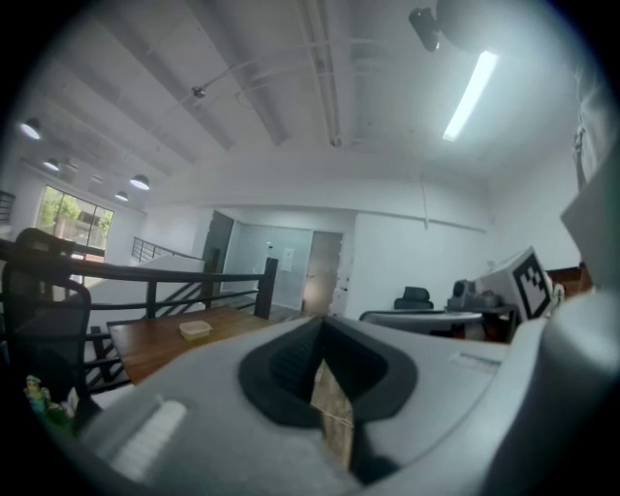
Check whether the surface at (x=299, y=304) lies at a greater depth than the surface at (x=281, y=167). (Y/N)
Y
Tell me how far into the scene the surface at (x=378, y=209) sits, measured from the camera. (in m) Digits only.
2.08
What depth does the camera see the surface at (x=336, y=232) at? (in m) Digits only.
4.41
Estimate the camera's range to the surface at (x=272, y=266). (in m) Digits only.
2.38
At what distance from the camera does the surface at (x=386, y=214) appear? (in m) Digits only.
2.07
